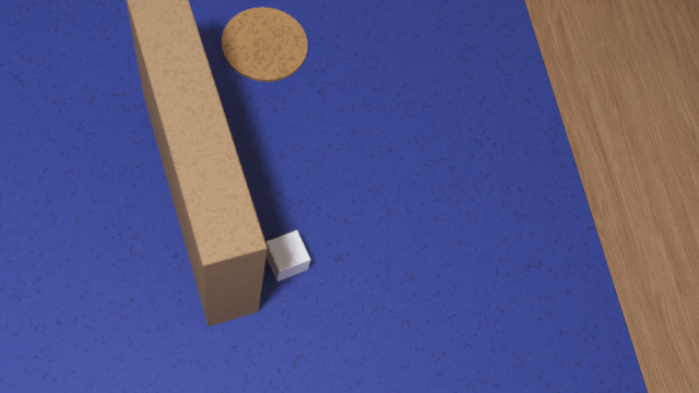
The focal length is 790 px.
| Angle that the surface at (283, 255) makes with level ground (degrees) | 0 |
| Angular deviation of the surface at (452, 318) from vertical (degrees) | 90 |
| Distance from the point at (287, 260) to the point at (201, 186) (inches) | 6 |
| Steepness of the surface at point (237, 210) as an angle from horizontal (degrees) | 0 |
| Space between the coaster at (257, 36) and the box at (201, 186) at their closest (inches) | 2 |
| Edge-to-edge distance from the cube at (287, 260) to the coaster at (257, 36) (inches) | 7 |
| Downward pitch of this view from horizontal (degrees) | 65 |
